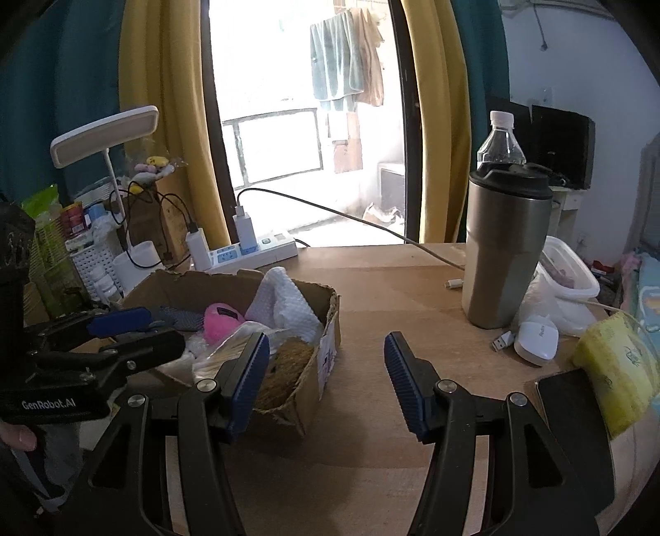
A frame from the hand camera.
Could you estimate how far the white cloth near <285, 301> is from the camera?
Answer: I'd say 20.7 cm.
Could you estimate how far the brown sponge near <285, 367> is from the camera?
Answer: I'd say 16.8 cm.
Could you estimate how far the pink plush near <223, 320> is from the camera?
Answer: I'd say 22.8 cm.
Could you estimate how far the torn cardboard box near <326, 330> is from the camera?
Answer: I'd say 18.1 cm.
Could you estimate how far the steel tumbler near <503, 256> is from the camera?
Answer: I'd say 18.6 cm.
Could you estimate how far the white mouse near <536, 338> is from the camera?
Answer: I'd say 17.9 cm.
